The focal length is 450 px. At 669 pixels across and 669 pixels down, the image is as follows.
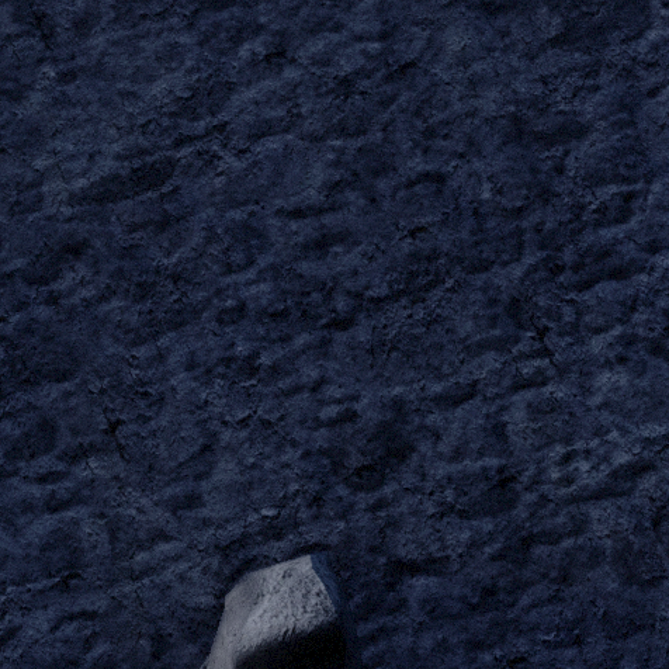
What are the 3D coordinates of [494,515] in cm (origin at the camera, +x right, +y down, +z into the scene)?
(68, 77, 190)

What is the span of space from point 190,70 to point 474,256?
1542 mm

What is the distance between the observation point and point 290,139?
2.07m

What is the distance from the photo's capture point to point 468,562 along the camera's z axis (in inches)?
74.3

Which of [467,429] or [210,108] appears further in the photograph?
[210,108]

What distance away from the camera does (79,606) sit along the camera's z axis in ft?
6.01

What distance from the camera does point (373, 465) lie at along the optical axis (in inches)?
75.2

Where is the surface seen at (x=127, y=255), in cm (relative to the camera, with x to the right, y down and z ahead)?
(-92, -35, 200)

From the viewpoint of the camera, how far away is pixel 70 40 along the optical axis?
6.90 feet

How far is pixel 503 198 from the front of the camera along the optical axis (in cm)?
205

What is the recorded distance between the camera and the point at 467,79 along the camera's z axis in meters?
2.11

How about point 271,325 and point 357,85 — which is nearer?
point 271,325

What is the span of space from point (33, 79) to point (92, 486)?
6.10 feet

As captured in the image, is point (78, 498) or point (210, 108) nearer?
point (78, 498)

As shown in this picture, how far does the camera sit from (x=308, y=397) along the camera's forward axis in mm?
1938

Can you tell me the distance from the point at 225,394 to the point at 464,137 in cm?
157

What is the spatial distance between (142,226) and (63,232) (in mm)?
352

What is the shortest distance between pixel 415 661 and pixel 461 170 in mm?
2132

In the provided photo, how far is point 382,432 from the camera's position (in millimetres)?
1927

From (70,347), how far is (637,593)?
2.65 m

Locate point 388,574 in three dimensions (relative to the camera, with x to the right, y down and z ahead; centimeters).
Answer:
(23, 102, 188)
